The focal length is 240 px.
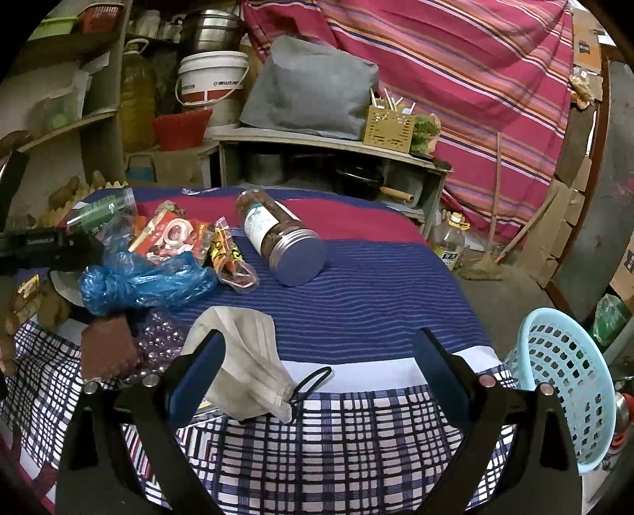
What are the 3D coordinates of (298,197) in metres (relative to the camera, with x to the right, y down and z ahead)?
(-0.032, -0.104, 0.395)

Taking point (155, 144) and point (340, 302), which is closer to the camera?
point (340, 302)

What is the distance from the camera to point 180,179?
61.7 centimetres

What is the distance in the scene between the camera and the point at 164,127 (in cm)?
58.6

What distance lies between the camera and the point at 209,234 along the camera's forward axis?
0.824 feet

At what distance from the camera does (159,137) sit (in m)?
0.618

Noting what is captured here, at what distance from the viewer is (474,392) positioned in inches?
2.37

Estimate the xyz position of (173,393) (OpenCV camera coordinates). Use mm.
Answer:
(-47, 43, 60)

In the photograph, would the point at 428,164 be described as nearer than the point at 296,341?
No

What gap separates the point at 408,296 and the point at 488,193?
124.7cm

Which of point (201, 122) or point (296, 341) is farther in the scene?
point (201, 122)

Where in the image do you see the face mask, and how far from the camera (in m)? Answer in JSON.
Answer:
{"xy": [246, 361], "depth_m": 0.142}

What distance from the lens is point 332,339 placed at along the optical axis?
195 millimetres

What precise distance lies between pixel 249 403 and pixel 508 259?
1.726 m

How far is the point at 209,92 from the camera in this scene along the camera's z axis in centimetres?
69.6

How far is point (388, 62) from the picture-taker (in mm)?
759

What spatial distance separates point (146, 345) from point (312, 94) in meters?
0.794

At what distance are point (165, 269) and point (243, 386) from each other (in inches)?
5.45
